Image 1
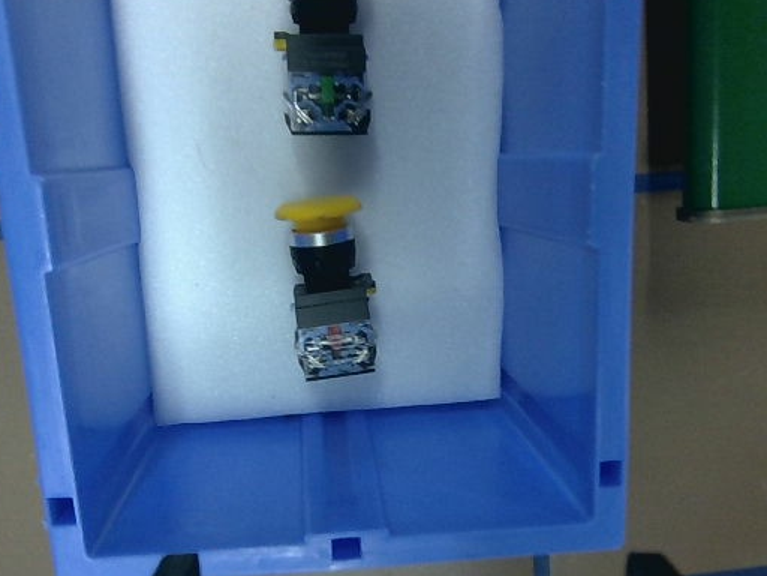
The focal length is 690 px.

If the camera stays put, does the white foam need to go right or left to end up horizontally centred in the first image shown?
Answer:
right
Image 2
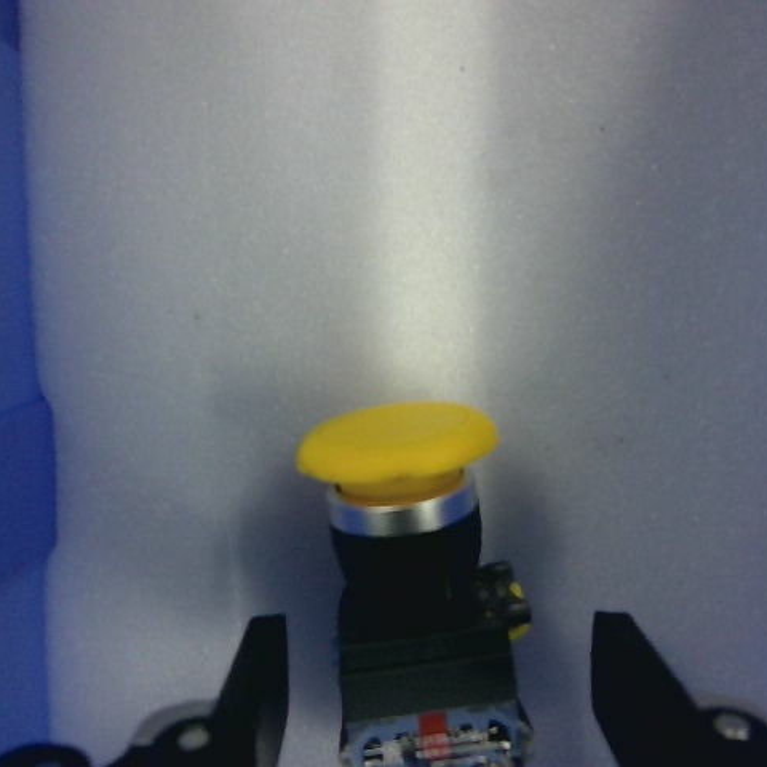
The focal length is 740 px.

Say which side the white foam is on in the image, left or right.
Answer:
right
